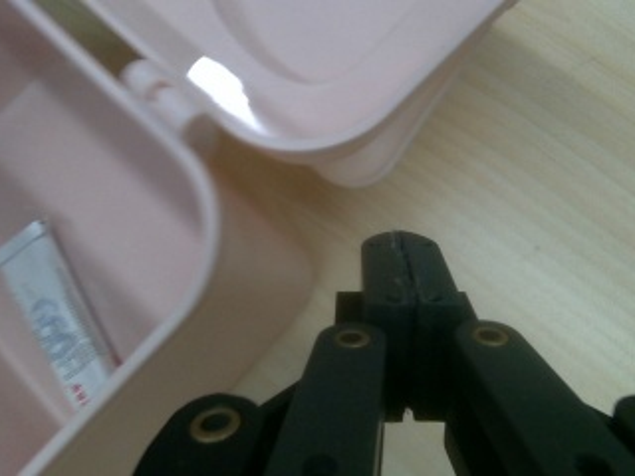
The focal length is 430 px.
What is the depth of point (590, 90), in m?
0.215
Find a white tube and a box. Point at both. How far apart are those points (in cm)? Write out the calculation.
White tube: at (56, 318), depth ≈ 22.3 cm
Box: at (183, 199), depth ≈ 22.8 cm
Gap across the image ≈ 9.0 cm
Depth gap = 22.8 - 22.3 = 0.5 cm
Straight-line distance = sqrt(gap across the image^2 + depth gap^2) = sqrt(9.0^2 + 0.5^2) = 9.0 cm
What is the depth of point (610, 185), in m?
0.207
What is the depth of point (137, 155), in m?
0.234
